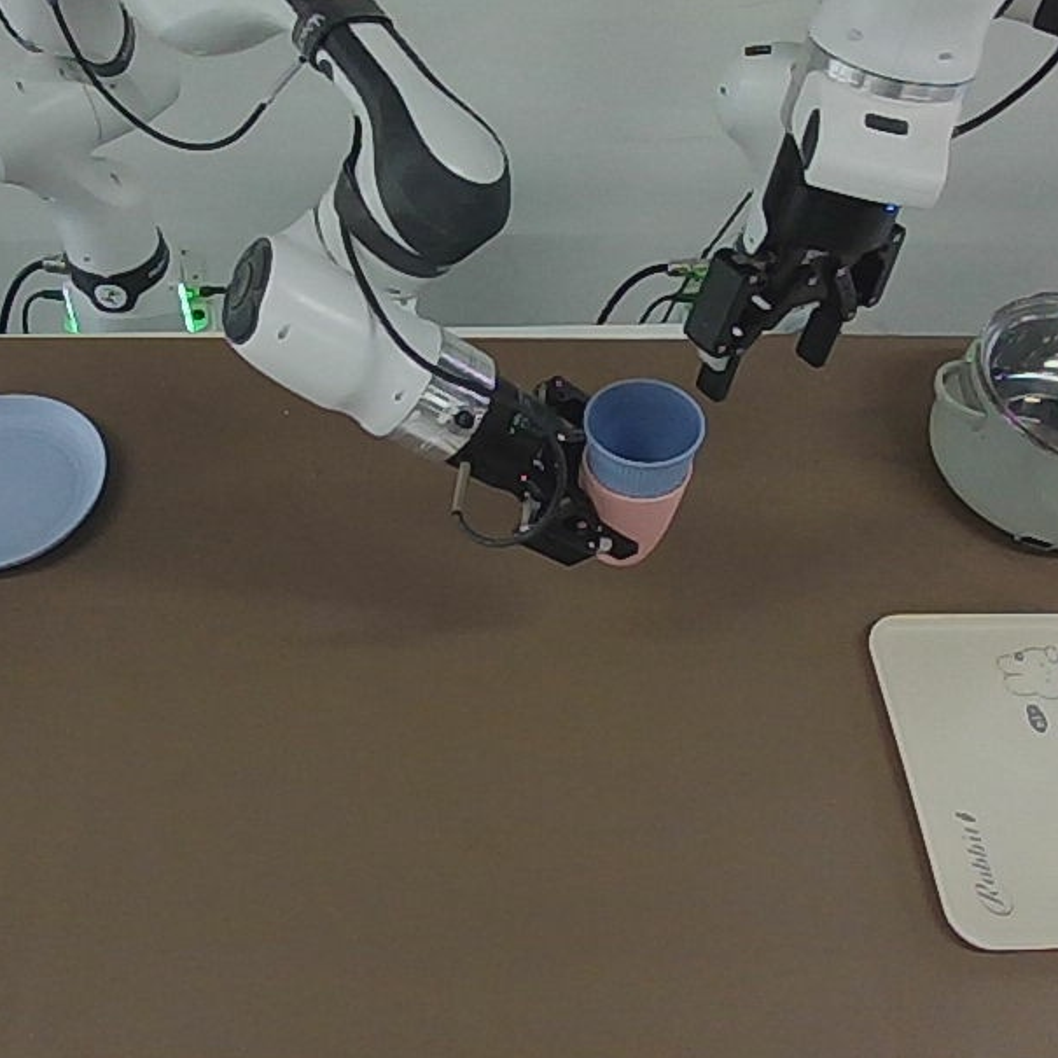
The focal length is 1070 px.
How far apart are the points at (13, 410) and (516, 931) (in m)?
0.747
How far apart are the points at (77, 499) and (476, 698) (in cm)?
45.6
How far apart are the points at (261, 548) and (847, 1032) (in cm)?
66.5
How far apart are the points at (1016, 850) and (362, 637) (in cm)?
59.4
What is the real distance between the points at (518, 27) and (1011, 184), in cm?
91.8
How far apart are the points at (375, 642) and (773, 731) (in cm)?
37.2
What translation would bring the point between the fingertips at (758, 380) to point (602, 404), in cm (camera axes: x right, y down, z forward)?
-9.3, 0.7, 7.2
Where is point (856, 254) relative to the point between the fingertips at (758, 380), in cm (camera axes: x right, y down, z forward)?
2.5, -5.4, -10.9
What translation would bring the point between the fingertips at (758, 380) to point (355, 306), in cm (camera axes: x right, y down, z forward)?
-26.3, -4.2, -3.2
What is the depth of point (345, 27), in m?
0.673
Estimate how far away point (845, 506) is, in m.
1.106
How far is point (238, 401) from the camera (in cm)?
118.4
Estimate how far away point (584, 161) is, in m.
1.789
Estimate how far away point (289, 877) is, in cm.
87.9
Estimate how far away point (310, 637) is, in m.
1.012
